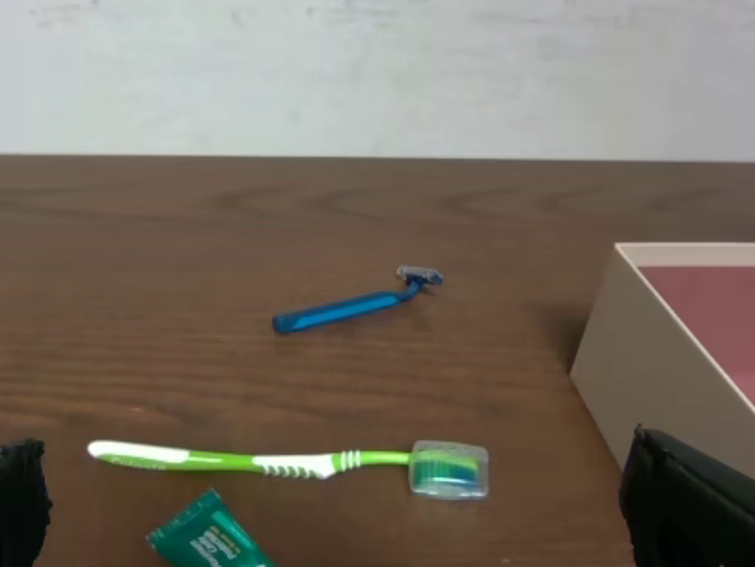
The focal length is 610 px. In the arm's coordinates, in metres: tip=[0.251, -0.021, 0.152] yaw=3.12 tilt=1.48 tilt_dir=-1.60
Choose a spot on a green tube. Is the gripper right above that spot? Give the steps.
Green tube: at (204, 541)
Going straight down, the gripper lands: below the image
Error right in the image ≈ -0.039 m
Error up in the image ≈ 0.087 m
Image right, in the arm's axes = (cos(yaw), sin(yaw)) = (cos(3.12), sin(3.12)) = (-1.000, 0.022)
Image up, in the arm's axes = (-sin(yaw), cos(yaw)) = (-0.022, -1.000)
Move = error right * image right + error up * image up = -0.039 * (-1.000, 0.022) + 0.087 * (-0.022, -1.000) = (0.037, -0.088) m
Target = tip + move = (0.251, -0.021) + (0.037, -0.088) = (0.288, -0.109) m
Length of the move = sqrt(0.037^2 + (-0.088)^2) = 0.095 m
Lined up (within 0.02 m)? 0.095 >= 0.02, so no
